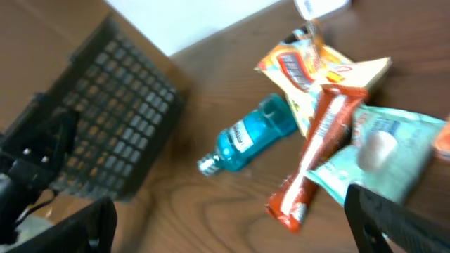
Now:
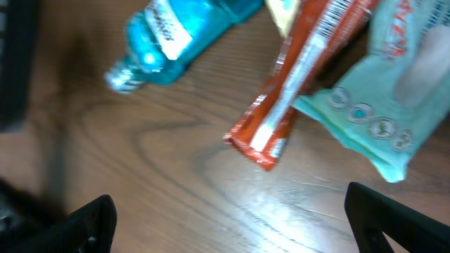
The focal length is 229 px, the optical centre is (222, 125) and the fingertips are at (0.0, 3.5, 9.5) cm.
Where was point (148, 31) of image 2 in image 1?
[228, 137]
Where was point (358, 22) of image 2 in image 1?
[338, 130]
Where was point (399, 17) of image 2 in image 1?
[357, 126]
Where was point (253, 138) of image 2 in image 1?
[282, 203]
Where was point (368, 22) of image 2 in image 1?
[350, 133]
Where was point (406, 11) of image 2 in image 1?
[359, 123]
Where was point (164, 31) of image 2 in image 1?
[237, 137]
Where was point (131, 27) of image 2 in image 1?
[220, 135]
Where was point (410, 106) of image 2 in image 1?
[371, 172]
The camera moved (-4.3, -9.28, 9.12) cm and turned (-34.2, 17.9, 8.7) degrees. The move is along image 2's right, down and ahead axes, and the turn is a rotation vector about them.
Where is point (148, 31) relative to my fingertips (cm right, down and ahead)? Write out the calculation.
Same point in image 1: (228, 137)
Lens distortion: small
With the camera's turn undone = (228, 137) rotated by (34.2, -17.9, -8.7) degrees = (137, -12)
Parallax in y = -12 - 31 = -43 px
Pixels from centre = -12 - 125 = -137 px
Depth = (focal length × move down - pixels from centre × move ahead) / parallax = (229 × (-9.28) - (-137) × 9.12) / (-43) = (-2125.12 - (-1249.44)) / (-43) = -875.68 / (-43) = 20.4 cm
Right of the camera ≈ -6.8 cm
Down from the camera ≈ -8.5 cm
Offset = (right, down, depth) - fingertips = (-6.8, -8.5, 20.4) - (0.0, 3.5, 9.5) = (-6.8, -12.0, 10.9) cm
Between the fingers? no
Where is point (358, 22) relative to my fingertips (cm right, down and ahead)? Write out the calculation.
Same point in image 1: (338, 130)
Lens distortion: small
With the camera's turn undone = (338, 130) rotated by (34.2, -17.9, -8.7) degrees = (259, -31)
Parallax in x = 259 - 358 = -99 px
Pixels from centre = 259 - 222 = 37 px
Depth = (focal length × move right - pixels from centre × move ahead) / parallax = (229 × (-4.3) - 37 × 9.12) / (-99) = (-984.7 - 337.44) / (-99) = -1322.14 / (-99) = 13.4 cm
Right of the camera = (x - centre x) × depth / focal length = (358 - 222) × 13.4 / 229 = 8.0 cm
Down from the camera = (y - centre y) × depth / focal length = (22 - 125) × 13.4 / 229 = -6.0 cm
Offset = (right, down, depth) - fingertips = (8.0, -6.0, 13.4) - (0.0, 3.5, 9.5) = (8.0, -9.5, 3.9) cm
Between the fingers? no
